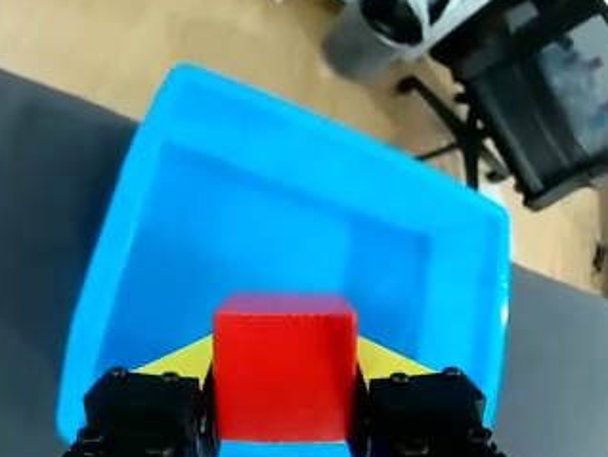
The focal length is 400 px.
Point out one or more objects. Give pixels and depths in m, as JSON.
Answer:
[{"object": "blue box", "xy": [287, 255], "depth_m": 0.247}, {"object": "red cube", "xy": [285, 369], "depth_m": 0.096}]

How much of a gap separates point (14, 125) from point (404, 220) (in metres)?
0.26

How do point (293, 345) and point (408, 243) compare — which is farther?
point (408, 243)

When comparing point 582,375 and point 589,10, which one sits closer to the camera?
point 582,375

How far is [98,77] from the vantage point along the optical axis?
91.1 cm

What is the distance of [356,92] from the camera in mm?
1275

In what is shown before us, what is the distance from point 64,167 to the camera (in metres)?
0.20

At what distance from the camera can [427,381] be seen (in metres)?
0.09

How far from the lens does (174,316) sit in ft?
0.69

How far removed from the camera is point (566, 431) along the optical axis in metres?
0.37

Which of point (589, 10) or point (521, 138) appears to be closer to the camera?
point (589, 10)

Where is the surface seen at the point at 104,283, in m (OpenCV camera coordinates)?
(-0.073, 0.022, 0.136)

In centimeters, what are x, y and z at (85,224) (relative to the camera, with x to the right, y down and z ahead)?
(-11.9, 0.0, 19.8)

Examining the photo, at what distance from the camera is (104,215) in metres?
0.20

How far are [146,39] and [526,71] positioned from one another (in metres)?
1.03

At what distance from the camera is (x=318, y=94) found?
1.20 metres

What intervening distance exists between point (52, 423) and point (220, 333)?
156mm

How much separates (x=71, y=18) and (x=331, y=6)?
895 mm
